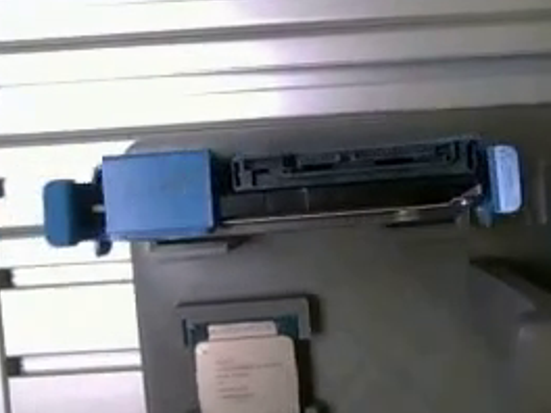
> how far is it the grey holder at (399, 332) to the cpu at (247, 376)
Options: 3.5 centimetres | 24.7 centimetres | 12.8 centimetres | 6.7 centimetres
6.7 centimetres
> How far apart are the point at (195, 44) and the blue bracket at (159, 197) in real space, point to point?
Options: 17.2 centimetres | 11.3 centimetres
17.2 centimetres
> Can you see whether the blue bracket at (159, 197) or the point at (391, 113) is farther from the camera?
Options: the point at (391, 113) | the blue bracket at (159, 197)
the point at (391, 113)
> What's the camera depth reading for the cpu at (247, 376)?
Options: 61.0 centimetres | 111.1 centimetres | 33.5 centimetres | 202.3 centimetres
33.5 centimetres
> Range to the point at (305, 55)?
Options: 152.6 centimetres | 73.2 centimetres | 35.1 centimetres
35.1 centimetres
